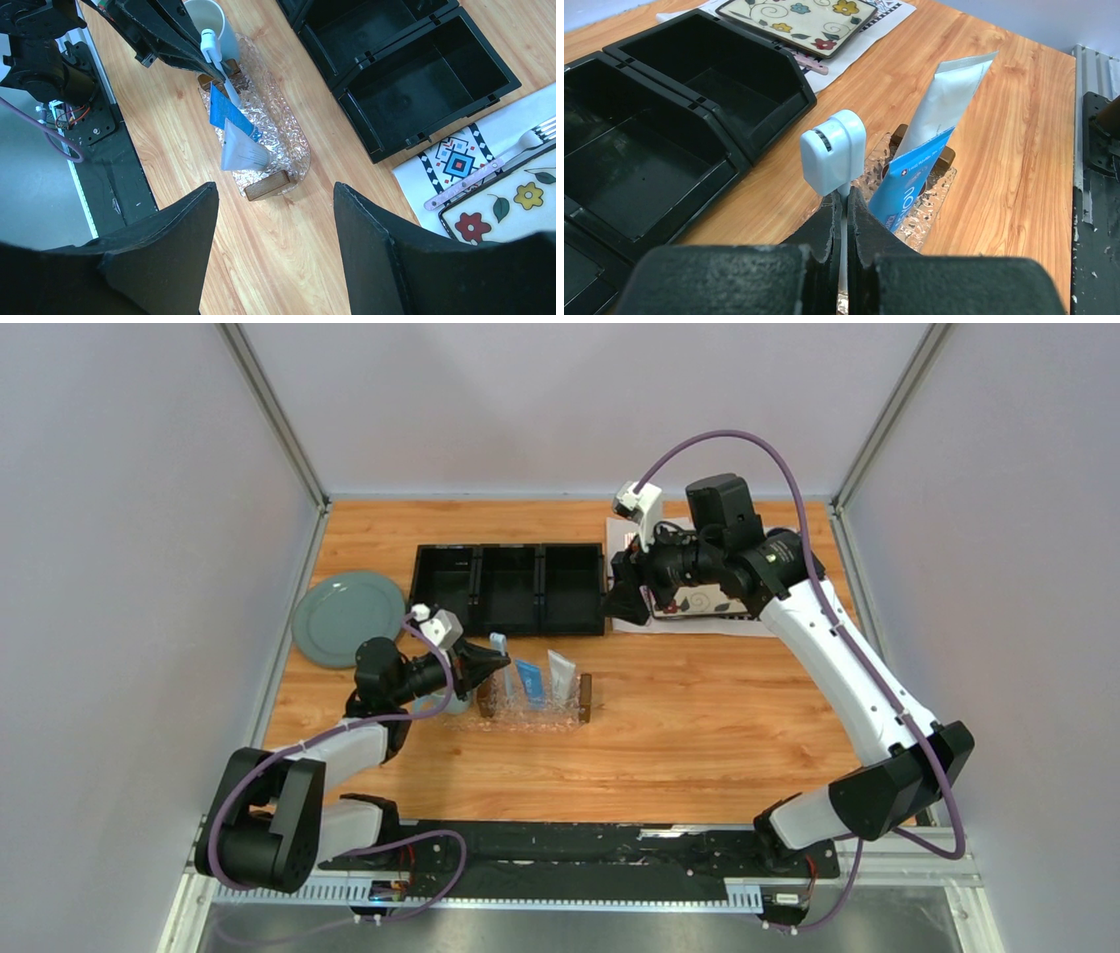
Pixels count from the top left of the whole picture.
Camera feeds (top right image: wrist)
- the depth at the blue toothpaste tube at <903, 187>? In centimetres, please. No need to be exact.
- 16 cm
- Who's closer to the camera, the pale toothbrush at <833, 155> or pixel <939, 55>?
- The pale toothbrush at <833, 155>
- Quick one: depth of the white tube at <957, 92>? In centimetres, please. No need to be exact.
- 17 cm
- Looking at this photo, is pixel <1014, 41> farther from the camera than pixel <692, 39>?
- Yes
